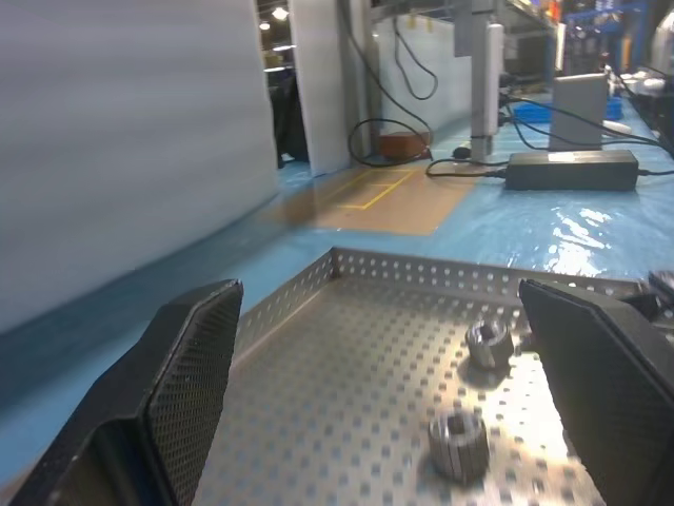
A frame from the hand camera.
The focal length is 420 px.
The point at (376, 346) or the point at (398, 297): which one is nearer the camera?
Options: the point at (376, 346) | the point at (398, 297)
the point at (376, 346)

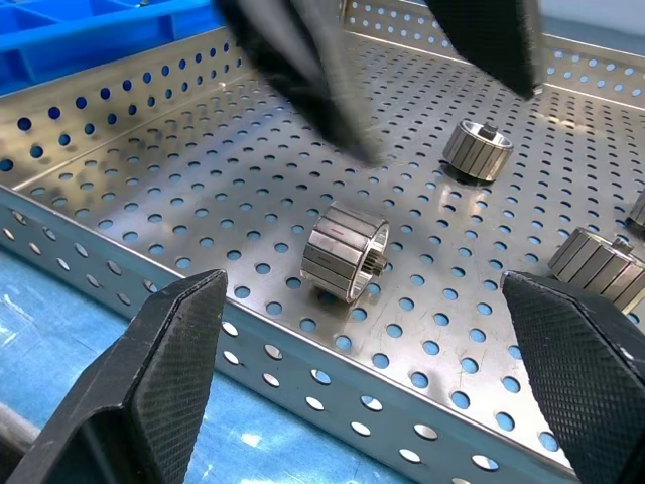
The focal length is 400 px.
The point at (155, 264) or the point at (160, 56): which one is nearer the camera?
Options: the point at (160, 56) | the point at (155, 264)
the point at (155, 264)

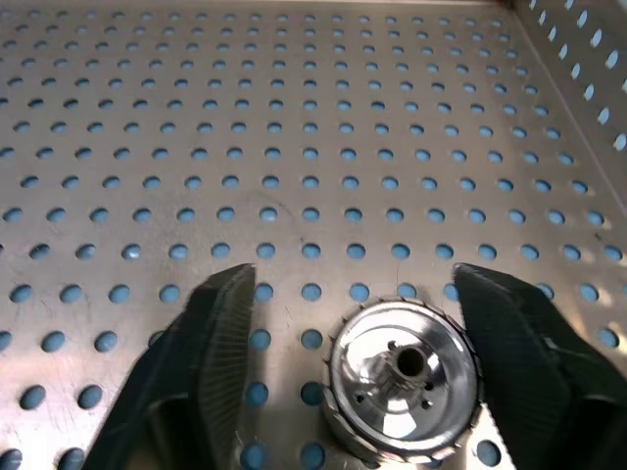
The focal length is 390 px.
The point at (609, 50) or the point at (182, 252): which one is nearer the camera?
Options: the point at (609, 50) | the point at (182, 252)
the point at (182, 252)

